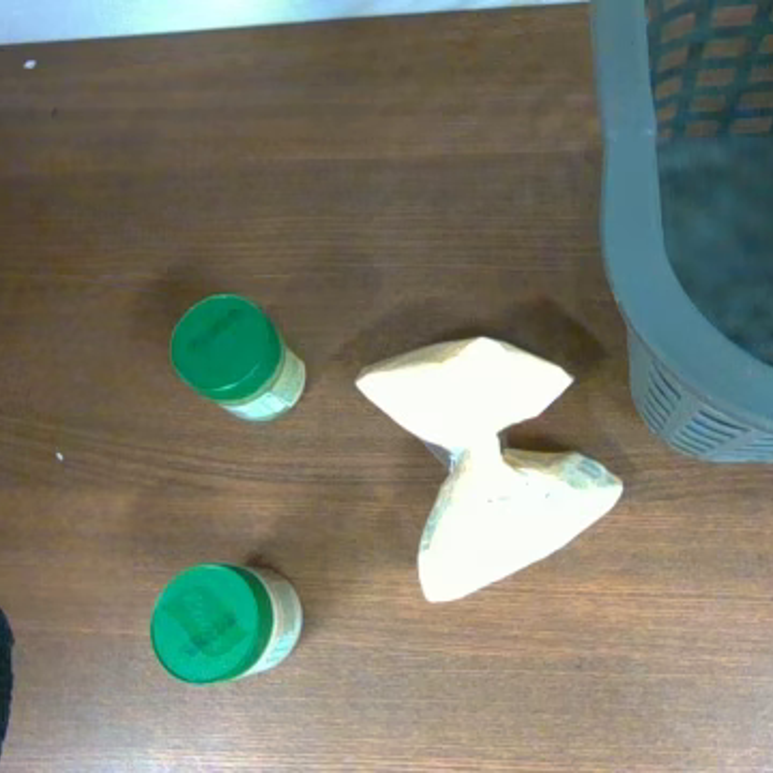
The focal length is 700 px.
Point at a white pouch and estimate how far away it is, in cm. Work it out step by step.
Pixel: (464, 387)
Opposite edges: (457, 341), (531, 563)
Apparent span = sqrt((531 - 457)**2 + (563 - 341)**2) = 234 px
Actual span ~ 14.6 cm
Distance = focal length * actual span / apparent span = 700 * 14.6 / 234 = 43.7 cm
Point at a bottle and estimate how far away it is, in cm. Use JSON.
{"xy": [235, 361], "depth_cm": 43.9}
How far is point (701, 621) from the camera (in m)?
0.44
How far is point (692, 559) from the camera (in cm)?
45.1
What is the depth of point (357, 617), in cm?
46.6
